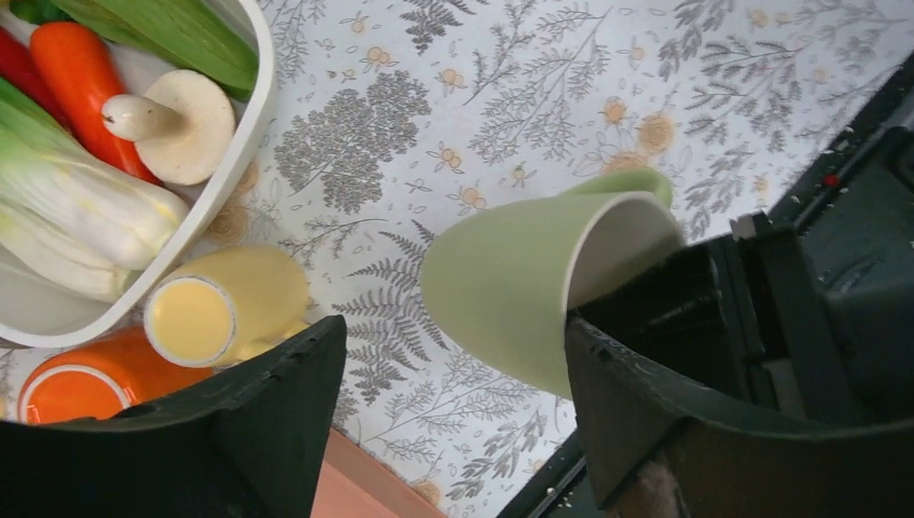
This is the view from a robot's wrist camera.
Q1. remaining end effector advance to the yellow mug at (226,307), in millimeters? Leave out the unit.
A1. 74

Q2. How long is a straight line from the fingertips to the carrot at (71,56), in millimeters? Leave out the unit.
A2. 351

Q3. State whether the mushroom at (176,121) appears left or right of the gripper.
A3. left

Q4. Robot, is the green mug at (541,254) under 24mm from your finger tips?
A4. No

Q5. Tell the distance of the fingers tips to the white dish at (49,318). Use millimeters. Leave out the unit.
A5. 314

Q6. In order to align with the yellow mug at (226,307), should the arm translate left or right?
A6. left

Q7. Report the distance the mushroom at (176,121) lies ahead of the fingertips along the gripper's heading. Use millimeters. Leave out the unit.
A7. 190

